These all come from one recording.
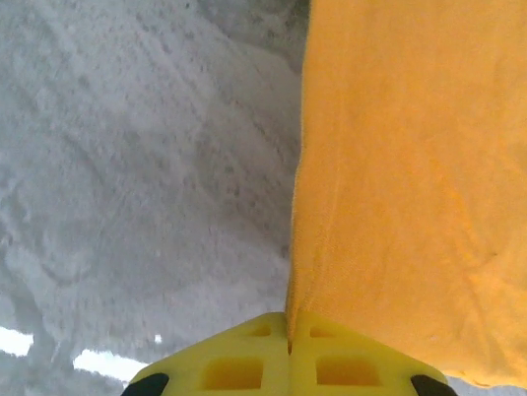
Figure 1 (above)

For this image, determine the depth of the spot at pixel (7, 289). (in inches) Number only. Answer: 5.5
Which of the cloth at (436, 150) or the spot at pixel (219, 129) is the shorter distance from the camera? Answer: spot at pixel (219, 129)
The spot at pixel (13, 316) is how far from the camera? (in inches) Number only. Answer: 5.6
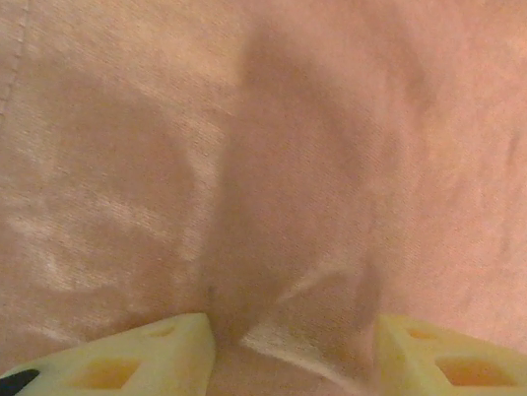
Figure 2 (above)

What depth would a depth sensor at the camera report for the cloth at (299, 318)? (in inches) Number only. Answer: 3.8
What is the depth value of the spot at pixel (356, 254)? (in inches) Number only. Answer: 3.9
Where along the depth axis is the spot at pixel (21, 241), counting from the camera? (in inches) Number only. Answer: 3.2
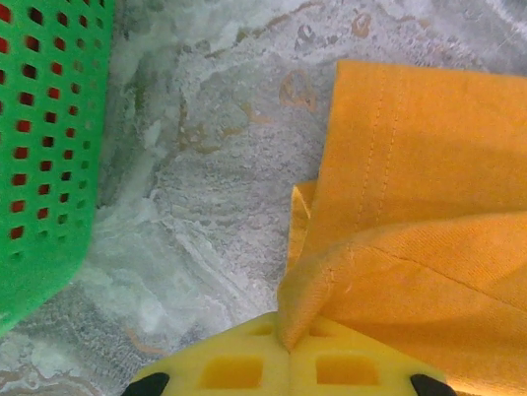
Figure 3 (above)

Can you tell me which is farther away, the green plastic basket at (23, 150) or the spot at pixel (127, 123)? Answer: spot at pixel (127, 123)
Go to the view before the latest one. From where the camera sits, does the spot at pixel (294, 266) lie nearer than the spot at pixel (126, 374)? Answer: No
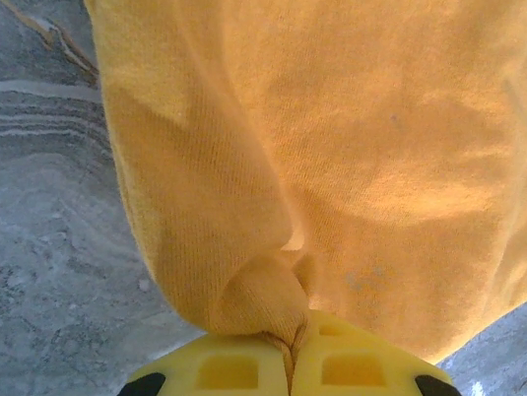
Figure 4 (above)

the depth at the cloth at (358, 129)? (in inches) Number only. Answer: 4.3
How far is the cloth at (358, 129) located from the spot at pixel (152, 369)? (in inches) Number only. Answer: 3.1
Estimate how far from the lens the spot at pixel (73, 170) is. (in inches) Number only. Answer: 3.1
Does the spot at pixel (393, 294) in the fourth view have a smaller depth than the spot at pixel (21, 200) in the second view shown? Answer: No
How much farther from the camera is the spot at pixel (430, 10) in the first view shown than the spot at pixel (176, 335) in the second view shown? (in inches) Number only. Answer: 3.7
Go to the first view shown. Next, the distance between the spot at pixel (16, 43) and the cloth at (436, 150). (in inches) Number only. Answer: 7.1
